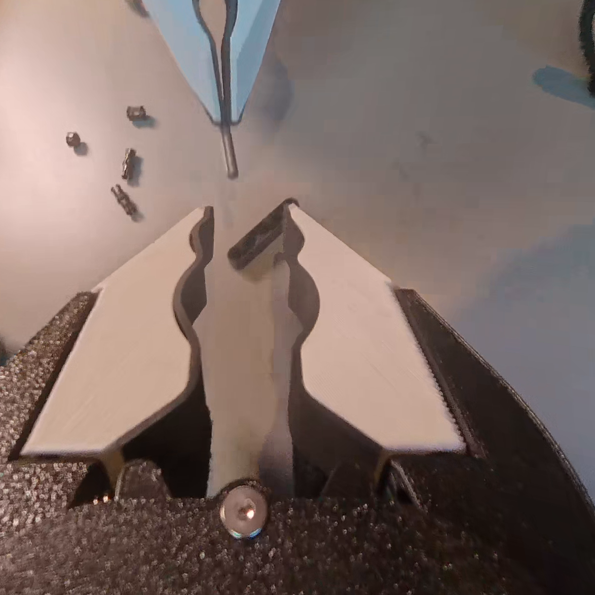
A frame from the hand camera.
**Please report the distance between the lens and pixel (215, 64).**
Estimated at 13.3 cm.

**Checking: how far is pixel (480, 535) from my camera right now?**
Roughly 6.0 cm from the viewpoint.

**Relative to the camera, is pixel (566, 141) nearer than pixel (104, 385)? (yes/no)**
No.

